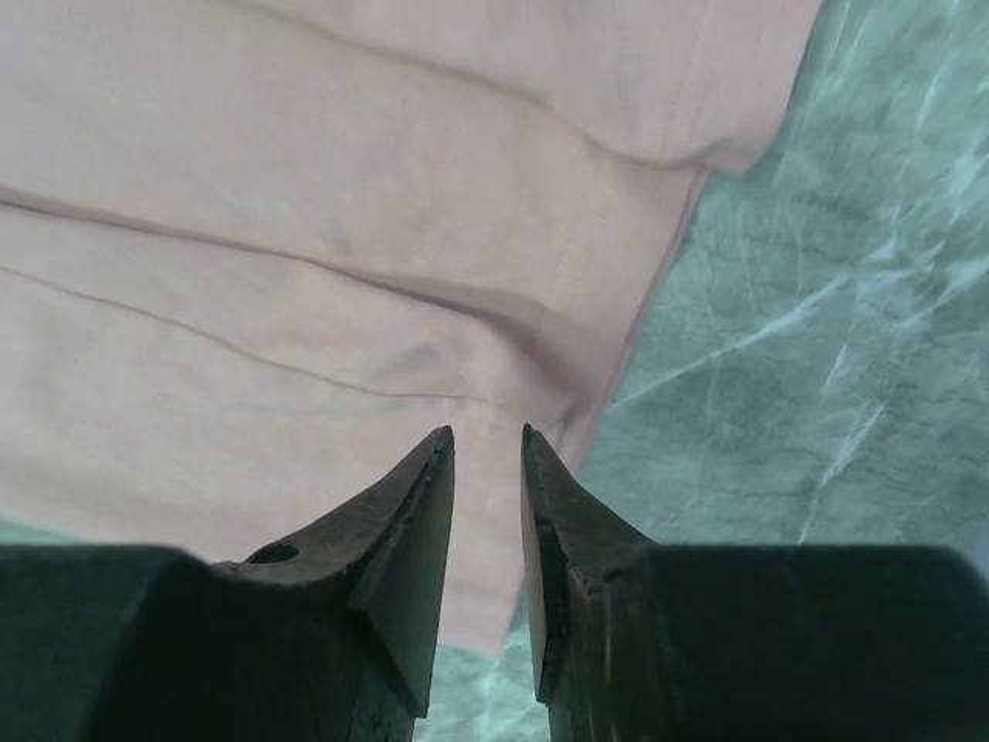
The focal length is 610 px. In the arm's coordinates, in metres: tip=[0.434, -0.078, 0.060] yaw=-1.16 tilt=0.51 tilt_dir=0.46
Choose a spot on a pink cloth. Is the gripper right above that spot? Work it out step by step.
Pink cloth: pixel (311, 232)
Where the gripper would land: (495, 375)
Error right in the picture ~ -0.053 m
Error up in the picture ~ 0.045 m
Picture right, in the arm's axes = (cos(yaw), sin(yaw)) = (cos(-1.16), sin(-1.16)) = (0.399, -0.917)
Picture up, in the arm's axes = (-sin(yaw), cos(yaw)) = (0.917, 0.399)
Move = error right * picture right + error up * picture up = -0.053 * (0.399, -0.917) + 0.045 * (0.917, 0.399) = (0.020, 0.067) m
New position = tip + move = (0.434, -0.078) + (0.020, 0.067) = (0.454, -0.011) m
Distance to move = sqrt(0.020**2 + 0.067**2) = 0.070 m
Lined up (within 0.02 m)? 0.070 >= 0.02, so no
